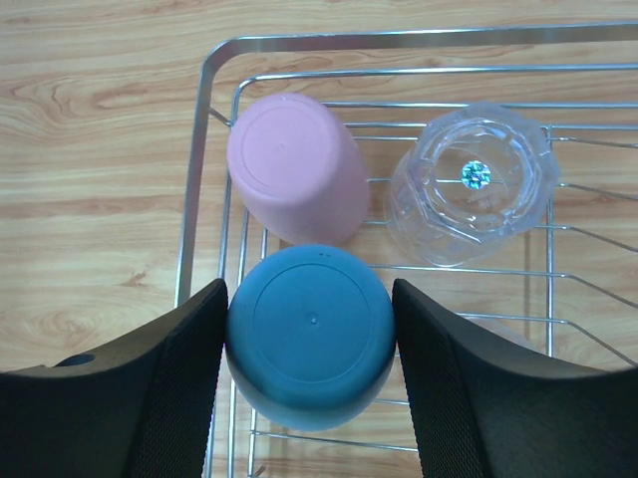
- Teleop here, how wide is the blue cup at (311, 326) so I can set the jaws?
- 5.4 centimeters
